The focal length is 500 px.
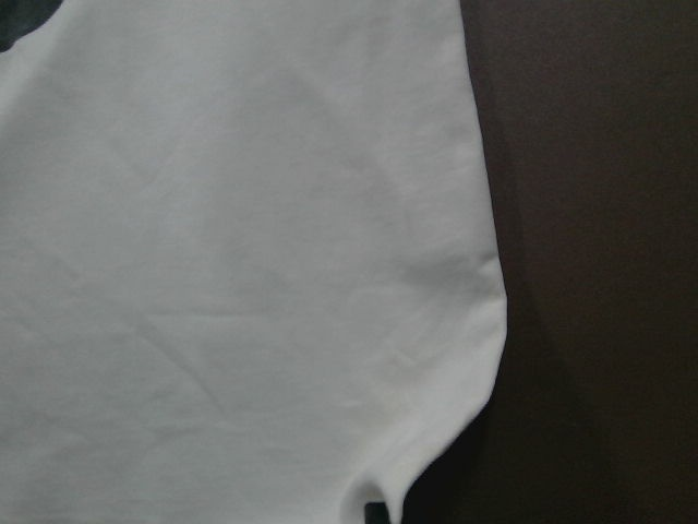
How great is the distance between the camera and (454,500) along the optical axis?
19.0 centimetres

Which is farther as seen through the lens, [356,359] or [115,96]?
[115,96]

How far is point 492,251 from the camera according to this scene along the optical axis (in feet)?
0.608

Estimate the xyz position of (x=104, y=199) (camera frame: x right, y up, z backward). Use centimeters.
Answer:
(-11.2, 2.8, -22.9)

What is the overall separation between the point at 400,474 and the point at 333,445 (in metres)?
0.030

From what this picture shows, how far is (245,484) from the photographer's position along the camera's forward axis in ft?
0.694

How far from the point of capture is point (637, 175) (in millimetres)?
175

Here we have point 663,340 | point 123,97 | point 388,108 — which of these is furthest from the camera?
point 123,97

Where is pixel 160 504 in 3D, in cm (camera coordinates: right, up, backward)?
(-8.4, -10.8, -22.2)

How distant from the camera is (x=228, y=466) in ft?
0.701

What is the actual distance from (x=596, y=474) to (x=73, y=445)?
222 millimetres

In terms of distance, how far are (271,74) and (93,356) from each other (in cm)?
14.9

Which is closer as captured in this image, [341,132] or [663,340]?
[663,340]

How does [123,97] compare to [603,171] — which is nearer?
[603,171]

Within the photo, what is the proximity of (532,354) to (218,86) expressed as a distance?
16.6cm

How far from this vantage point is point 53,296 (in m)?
0.235

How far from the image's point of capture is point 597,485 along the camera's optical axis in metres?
0.178

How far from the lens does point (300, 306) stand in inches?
8.07

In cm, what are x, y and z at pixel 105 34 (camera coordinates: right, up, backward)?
(-11.1, 10.2, -22.8)

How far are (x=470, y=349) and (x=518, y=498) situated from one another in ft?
0.186

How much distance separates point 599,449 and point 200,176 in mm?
188

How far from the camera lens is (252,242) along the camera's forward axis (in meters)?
0.211

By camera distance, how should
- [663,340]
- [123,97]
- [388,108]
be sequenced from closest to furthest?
[663,340] → [388,108] → [123,97]
